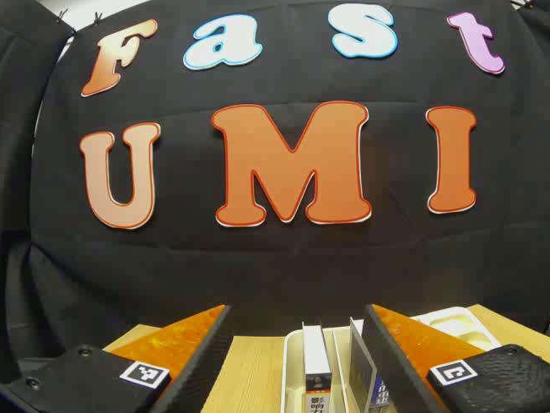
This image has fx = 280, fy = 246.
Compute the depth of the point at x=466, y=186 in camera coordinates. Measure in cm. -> 58.8cm.
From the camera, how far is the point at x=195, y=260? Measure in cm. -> 68.8cm.
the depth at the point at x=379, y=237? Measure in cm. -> 63.8cm.
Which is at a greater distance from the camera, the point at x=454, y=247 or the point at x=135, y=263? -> The point at x=135, y=263.
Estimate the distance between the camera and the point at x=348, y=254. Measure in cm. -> 65.2cm.
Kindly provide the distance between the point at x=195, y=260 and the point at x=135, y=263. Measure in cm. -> 20.5cm.
